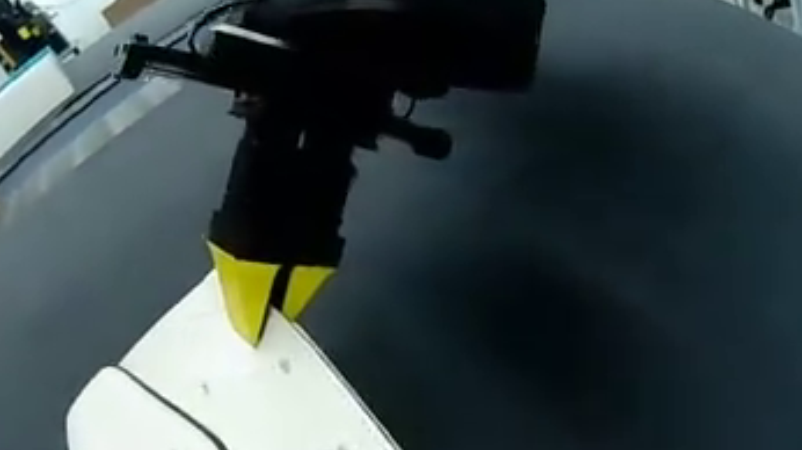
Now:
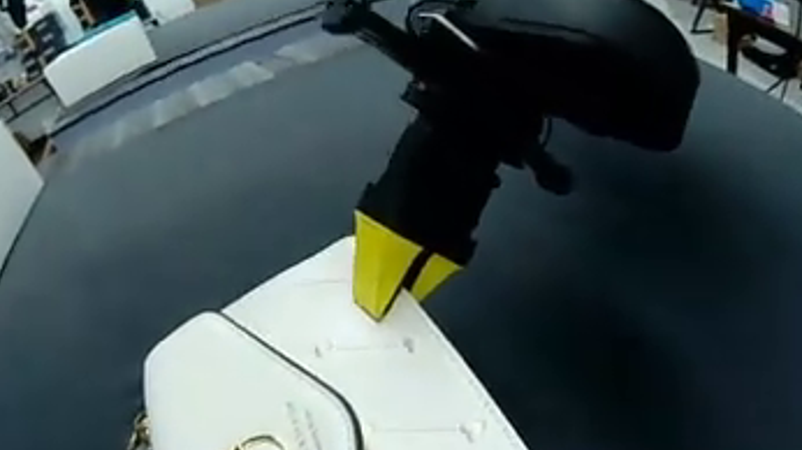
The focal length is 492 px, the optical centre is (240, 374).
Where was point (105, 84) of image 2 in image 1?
[31, 127]
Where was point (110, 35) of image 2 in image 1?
[28, 77]
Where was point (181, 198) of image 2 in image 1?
[104, 236]
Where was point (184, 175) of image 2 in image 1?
[105, 211]
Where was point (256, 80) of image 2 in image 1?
[164, 96]
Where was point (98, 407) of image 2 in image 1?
out of view
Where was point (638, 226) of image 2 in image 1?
[556, 161]
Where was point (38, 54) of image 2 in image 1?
out of view
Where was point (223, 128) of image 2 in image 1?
[137, 154]
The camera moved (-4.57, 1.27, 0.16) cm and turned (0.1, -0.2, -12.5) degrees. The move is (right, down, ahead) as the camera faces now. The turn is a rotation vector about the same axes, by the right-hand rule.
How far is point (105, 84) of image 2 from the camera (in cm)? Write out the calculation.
Same point in image 1: (31, 127)
Lens distortion: too large to triangulate
Depth by eye ≈ 128.9 cm
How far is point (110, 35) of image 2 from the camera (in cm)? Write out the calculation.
Same point in image 1: (28, 77)
Lens distortion: too large to triangulate
Depth by eye ≈ 125.6 cm
